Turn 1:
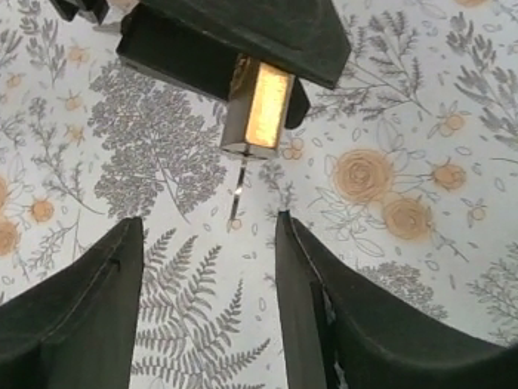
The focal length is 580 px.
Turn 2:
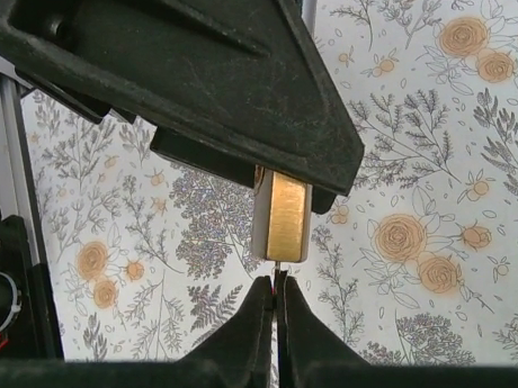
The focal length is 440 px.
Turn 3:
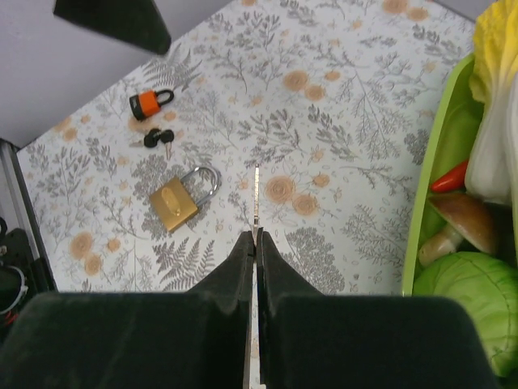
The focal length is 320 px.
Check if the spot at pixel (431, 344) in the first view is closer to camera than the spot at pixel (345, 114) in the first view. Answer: yes
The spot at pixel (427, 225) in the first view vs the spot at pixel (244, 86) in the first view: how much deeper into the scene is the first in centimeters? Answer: 21.8 cm
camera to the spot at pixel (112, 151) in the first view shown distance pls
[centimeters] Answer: 45.3 cm
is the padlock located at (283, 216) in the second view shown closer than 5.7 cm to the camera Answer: no
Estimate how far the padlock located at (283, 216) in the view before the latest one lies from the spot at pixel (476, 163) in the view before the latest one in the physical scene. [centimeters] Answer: 28.0 cm
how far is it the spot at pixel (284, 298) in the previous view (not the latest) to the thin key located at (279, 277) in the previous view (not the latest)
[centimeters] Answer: 2.1 cm
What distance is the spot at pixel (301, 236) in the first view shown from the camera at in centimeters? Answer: 13.0 cm
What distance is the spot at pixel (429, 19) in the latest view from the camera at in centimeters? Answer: 47.1 cm
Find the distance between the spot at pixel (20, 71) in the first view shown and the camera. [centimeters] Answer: 49.8 cm
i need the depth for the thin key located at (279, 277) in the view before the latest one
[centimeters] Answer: 13.8 cm
